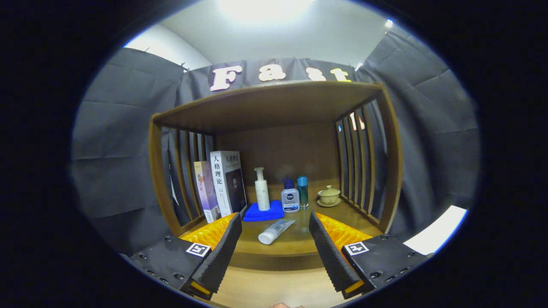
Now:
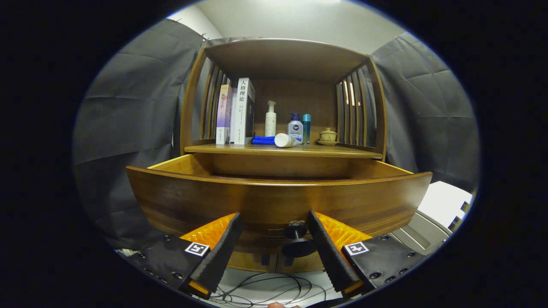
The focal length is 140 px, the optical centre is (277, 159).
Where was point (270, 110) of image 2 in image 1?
[259, 178]
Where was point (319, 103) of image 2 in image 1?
[317, 149]
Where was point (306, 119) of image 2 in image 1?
[302, 183]
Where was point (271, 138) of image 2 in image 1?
[263, 216]
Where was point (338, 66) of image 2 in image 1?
[336, 105]
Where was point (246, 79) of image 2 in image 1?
[218, 154]
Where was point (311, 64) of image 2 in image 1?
[298, 110]
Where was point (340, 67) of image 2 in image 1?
[339, 106]
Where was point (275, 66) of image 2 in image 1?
[253, 118]
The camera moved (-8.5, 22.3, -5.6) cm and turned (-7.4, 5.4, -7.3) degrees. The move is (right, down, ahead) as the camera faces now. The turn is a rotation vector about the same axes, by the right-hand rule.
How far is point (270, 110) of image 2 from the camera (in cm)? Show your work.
Match in image 1: (259, 178)
Lens distortion: too large to triangulate
Estimated depth ≈ 53.5 cm
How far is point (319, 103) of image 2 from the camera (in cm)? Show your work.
Match in image 1: (317, 149)
Lens distortion: too large to triangulate
Estimated depth ≈ 61.5 cm
